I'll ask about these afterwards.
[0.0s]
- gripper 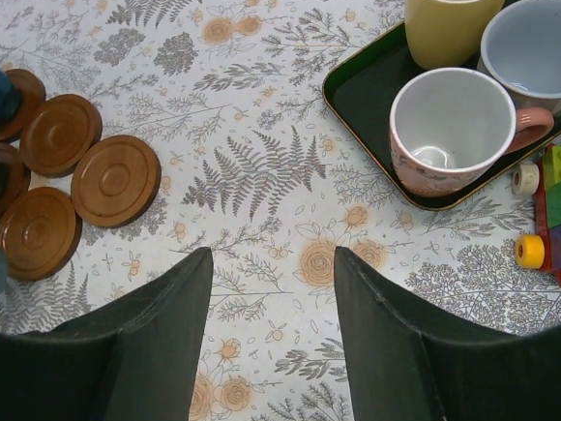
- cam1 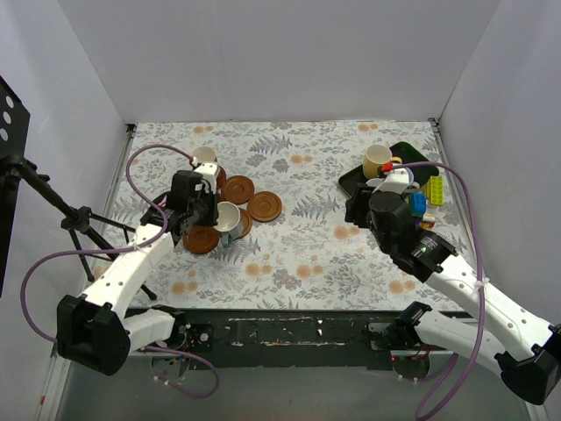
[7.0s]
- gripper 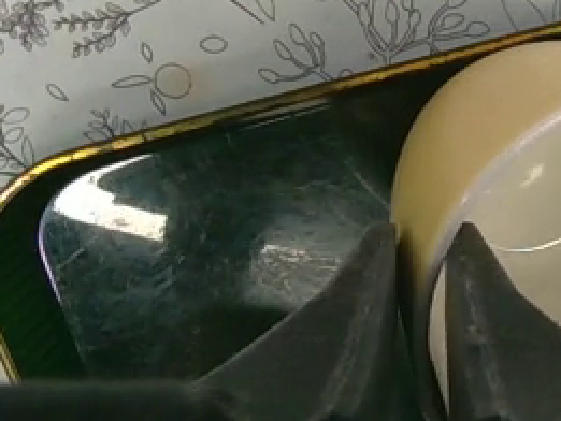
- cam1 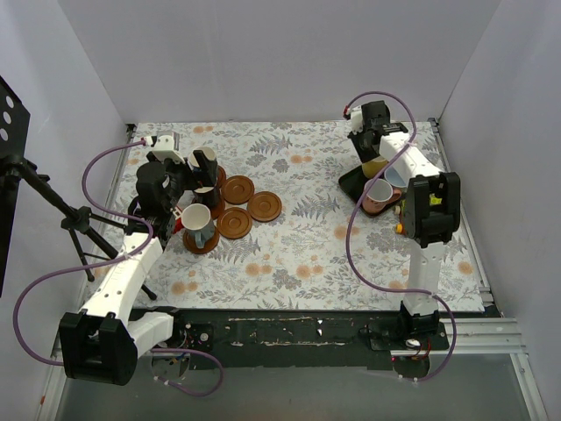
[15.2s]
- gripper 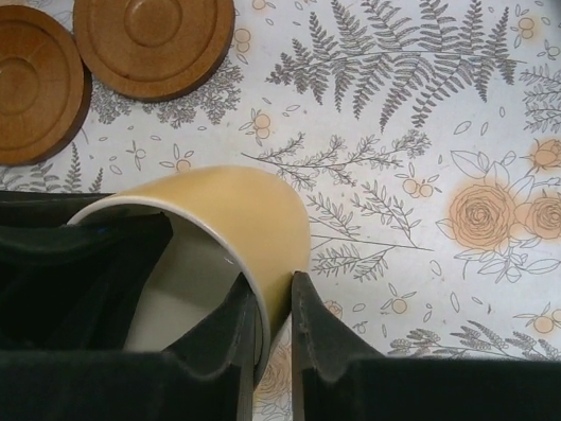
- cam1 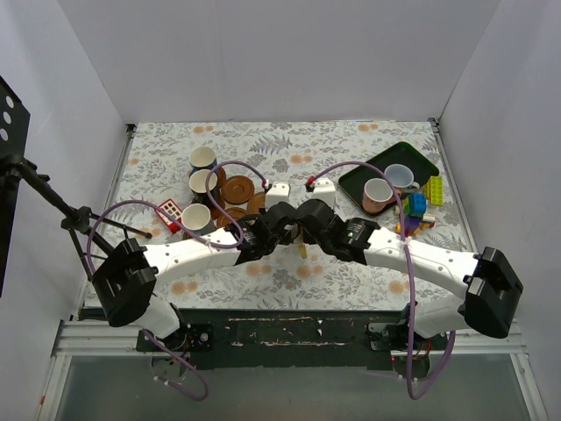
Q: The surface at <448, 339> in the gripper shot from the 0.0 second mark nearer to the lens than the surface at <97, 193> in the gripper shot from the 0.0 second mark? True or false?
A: True
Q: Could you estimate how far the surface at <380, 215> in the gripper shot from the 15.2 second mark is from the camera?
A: Approximately 0.27 meters
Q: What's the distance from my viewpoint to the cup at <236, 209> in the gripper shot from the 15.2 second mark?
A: Approximately 0.13 meters
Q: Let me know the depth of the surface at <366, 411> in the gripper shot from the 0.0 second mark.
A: Approximately 0.10 meters
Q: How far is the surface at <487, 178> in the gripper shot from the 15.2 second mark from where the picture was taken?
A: Approximately 0.26 meters
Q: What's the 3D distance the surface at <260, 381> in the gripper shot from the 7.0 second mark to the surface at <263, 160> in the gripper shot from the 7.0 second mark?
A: Approximately 0.14 meters
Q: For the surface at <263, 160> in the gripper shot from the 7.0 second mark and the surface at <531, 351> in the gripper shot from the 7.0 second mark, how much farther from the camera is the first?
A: Approximately 0.14 meters
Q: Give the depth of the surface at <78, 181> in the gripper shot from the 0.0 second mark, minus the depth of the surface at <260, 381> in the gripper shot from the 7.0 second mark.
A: 0.35 meters
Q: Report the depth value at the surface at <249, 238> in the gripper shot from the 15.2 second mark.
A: Approximately 0.13 meters
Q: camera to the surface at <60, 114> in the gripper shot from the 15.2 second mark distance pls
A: Approximately 0.28 meters
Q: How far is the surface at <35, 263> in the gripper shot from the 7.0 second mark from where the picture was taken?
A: Approximately 0.23 meters
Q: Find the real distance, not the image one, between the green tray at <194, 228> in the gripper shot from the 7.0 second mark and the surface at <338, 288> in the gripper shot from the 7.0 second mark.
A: Approximately 0.12 meters
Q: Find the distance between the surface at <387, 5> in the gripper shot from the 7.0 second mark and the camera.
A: Approximately 0.21 meters
